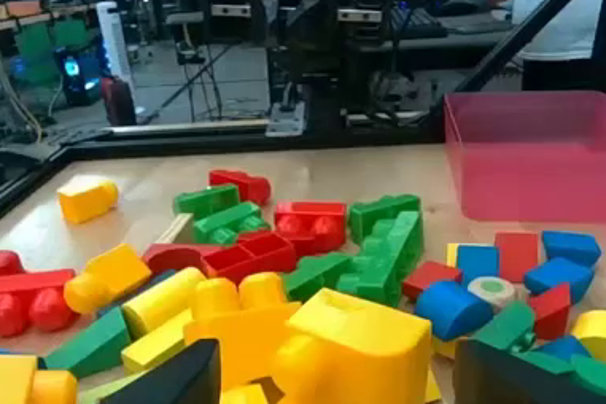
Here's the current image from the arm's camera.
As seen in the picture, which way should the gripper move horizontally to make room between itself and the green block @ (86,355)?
right
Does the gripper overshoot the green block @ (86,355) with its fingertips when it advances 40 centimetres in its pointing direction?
yes
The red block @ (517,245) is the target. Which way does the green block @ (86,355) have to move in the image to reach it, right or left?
right
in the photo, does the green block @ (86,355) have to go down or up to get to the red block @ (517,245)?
up
